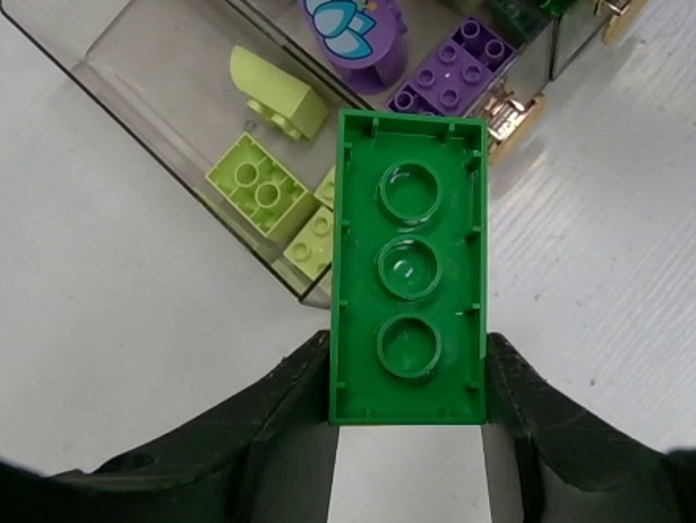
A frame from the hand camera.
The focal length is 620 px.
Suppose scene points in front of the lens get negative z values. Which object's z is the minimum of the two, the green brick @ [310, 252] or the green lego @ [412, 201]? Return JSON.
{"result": "the green brick"}
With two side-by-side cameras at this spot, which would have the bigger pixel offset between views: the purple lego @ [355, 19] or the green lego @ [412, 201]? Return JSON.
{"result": "the green lego"}
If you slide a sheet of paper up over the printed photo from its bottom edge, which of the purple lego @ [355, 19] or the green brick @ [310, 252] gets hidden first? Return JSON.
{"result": "the green brick"}
